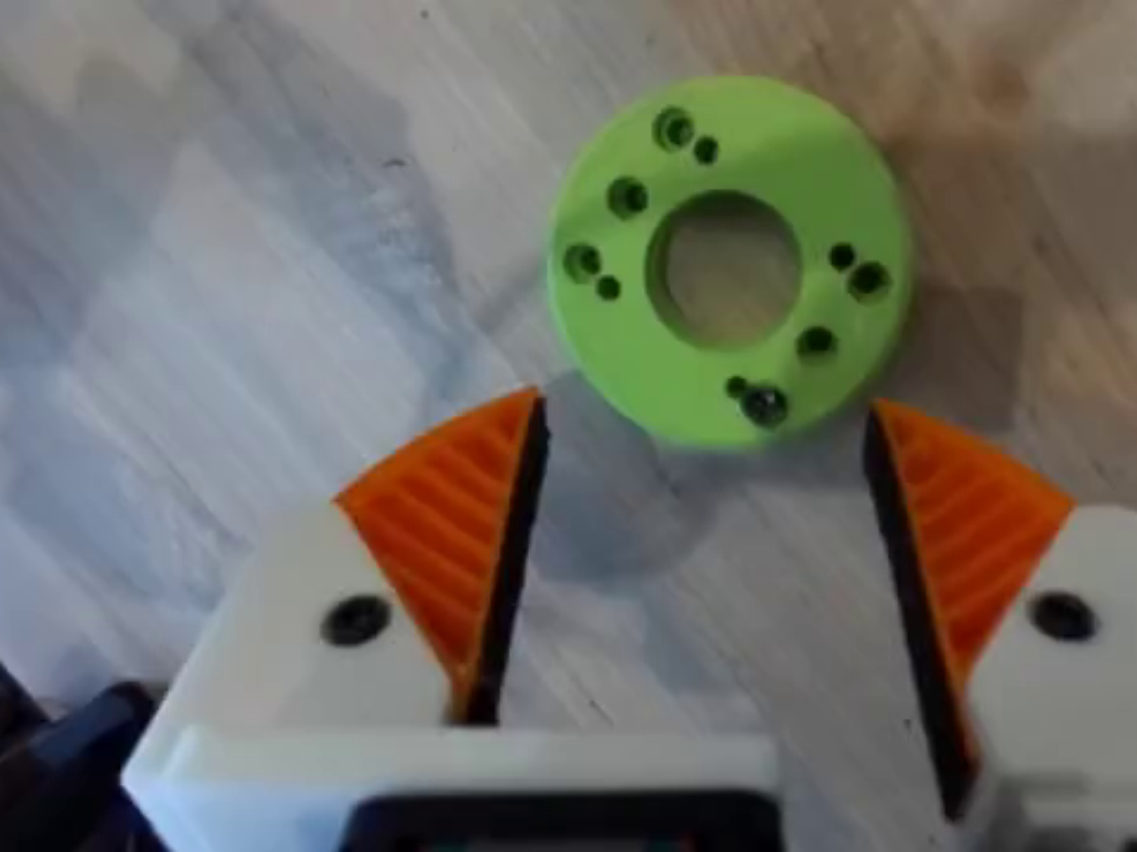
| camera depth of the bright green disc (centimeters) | 19.7 |
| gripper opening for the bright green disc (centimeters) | 8.5 |
